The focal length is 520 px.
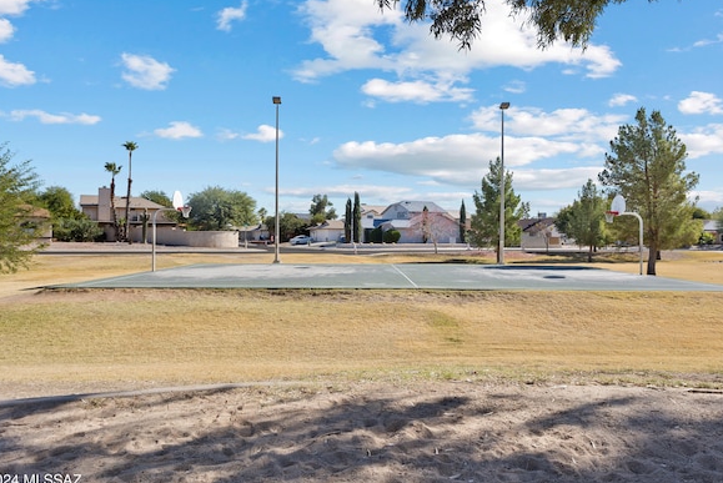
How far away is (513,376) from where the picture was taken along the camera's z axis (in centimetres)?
708

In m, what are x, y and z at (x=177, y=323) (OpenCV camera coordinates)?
(-5.04, 2.27, 14.44)

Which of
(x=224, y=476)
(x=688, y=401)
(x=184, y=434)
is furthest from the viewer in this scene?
(x=688, y=401)

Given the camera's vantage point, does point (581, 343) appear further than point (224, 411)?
Yes

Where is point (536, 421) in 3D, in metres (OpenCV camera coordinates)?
(1.58, 1.62, 4.67)

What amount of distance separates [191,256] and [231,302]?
3382 centimetres

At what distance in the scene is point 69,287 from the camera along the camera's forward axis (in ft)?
61.5

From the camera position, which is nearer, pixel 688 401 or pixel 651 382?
pixel 688 401

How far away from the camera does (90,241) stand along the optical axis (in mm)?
72447

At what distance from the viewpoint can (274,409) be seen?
5.10m

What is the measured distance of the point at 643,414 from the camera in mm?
4842

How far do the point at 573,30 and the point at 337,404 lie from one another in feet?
22.0

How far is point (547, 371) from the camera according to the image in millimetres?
8167

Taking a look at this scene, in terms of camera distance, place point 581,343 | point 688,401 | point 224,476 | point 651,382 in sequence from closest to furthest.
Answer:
point 224,476
point 688,401
point 651,382
point 581,343

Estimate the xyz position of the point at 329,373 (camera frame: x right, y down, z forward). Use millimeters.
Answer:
(-493, 2029, 8000)

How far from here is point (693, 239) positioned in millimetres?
38648

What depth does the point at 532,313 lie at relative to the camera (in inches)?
607

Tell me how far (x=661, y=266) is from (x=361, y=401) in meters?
46.1

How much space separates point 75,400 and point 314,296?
469 inches

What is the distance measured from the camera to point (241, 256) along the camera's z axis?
49.4 m

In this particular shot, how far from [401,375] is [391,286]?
11543mm

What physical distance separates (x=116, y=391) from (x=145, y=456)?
237cm

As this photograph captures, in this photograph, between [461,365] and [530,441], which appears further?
[461,365]
